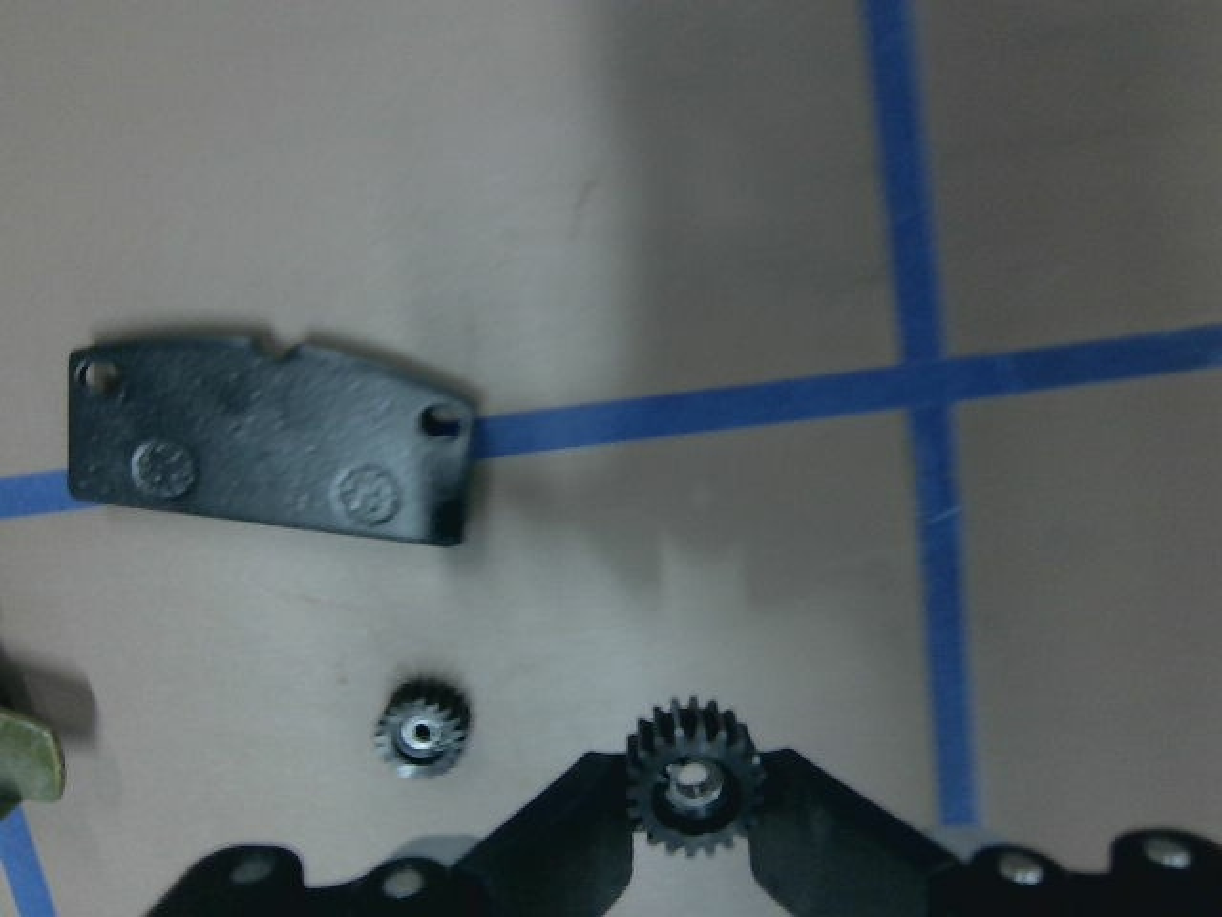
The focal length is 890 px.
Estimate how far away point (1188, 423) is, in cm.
20.4
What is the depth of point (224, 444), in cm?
19.5
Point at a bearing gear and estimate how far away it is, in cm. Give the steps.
Location: (694, 763)
Edges: (691, 698), (698, 849)
Size in pixels = sqrt((698 - 691)^2 + (849 - 698)^2) = 151 px
True size ≈ 2.4 cm
Depth = focal length * true size / size in pixels = 890 * 2.4 / 151 = 14.1 cm
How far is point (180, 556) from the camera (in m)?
0.211
